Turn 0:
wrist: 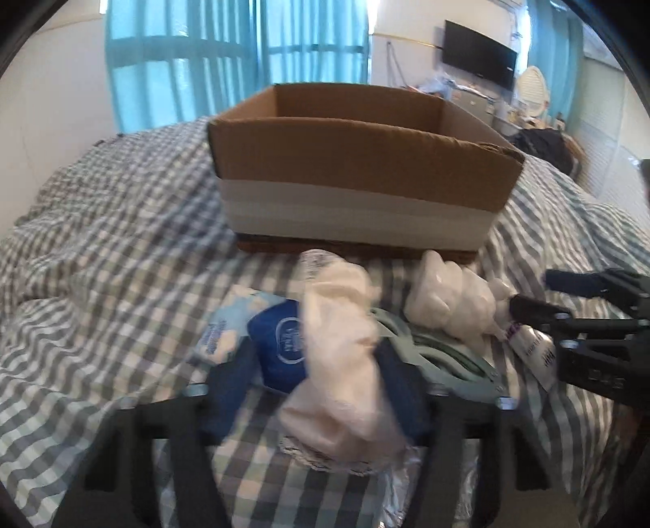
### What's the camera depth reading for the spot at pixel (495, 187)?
5.1 inches.

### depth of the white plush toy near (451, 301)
It's about 5.2 inches away.

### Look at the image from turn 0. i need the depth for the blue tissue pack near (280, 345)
It's about 4.8 inches away.

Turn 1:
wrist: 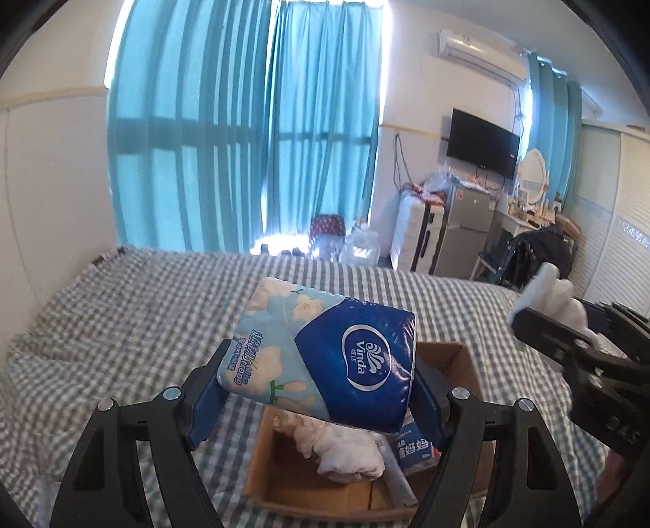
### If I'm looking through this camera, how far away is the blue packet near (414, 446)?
8.0 inches.

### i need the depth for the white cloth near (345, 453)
Its depth is about 7.6 inches.

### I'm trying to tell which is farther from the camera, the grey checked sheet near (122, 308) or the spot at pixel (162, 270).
Probably the spot at pixel (162, 270).

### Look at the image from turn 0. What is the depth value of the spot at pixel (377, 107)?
Somewhere near 9.6 inches.

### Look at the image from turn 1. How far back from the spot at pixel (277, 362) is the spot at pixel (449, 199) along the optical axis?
Approximately 58.2 inches.

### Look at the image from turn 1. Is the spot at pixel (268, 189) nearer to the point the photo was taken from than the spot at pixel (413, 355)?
No

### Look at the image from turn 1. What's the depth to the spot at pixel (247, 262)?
Close to 21.8 inches.

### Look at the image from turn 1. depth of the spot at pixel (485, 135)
Its depth is about 57.6 inches.

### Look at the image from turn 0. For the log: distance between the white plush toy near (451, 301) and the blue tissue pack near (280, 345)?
4.0 inches or so.

